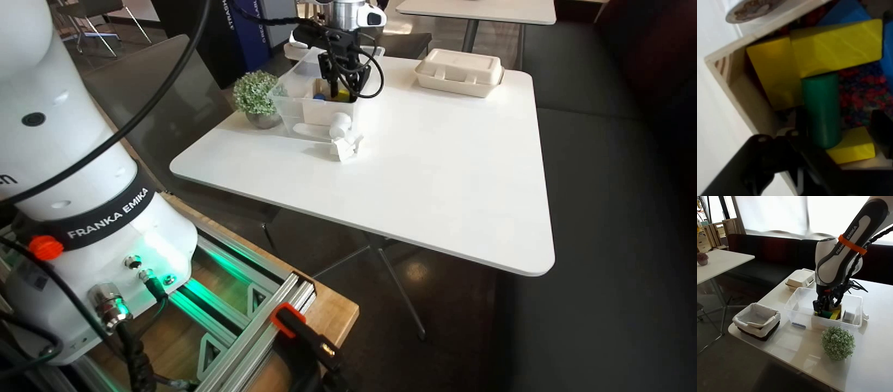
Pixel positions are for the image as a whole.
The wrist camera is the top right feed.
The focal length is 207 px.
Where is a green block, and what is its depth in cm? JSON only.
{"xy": [822, 112], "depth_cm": 15.9}
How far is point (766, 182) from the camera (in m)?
0.117
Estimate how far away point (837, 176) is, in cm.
8.1
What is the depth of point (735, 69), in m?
0.129
